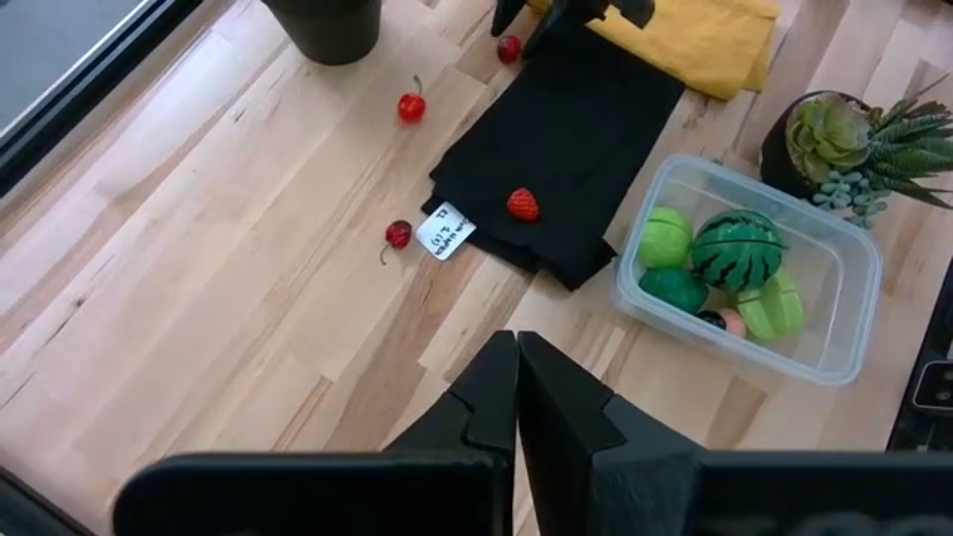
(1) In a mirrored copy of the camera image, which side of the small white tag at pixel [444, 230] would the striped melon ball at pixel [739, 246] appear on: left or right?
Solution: left
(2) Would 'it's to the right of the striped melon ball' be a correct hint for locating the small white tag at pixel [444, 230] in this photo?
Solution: no
